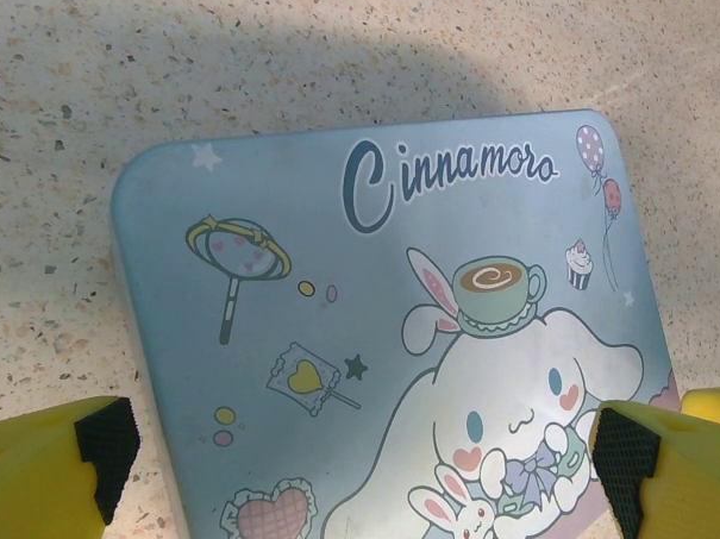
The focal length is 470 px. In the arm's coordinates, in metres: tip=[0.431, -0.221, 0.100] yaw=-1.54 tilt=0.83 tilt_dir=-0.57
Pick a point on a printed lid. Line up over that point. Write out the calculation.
Printed lid: pixel (377, 325)
Where the gripper would land: (336, 416)
Offset right in the image ~ 0.011 m
Offset up in the image ~ 0.020 m
Image right, in the arm's axes = (cos(yaw), sin(yaw)) = (cos(-1.54), sin(-1.54)) = (0.031, -1.000)
Image up, in the arm's axes = (-sin(yaw), cos(yaw)) = (1.000, 0.031)
Move = offset right * image right + offset up * image up = 0.011 * (0.031, -1.000) + 0.020 * (1.000, 0.031) = (0.020, -0.010) m
New position = tip + move = (0.431, -0.221) + (0.020, -0.010) = (0.451, -0.231) m
Distance to move = sqrt(0.020**2 + (-0.010)**2) = 0.022 m
Lined up to begin with (within 0.02 m)? 0.022 >= 0.02, so no
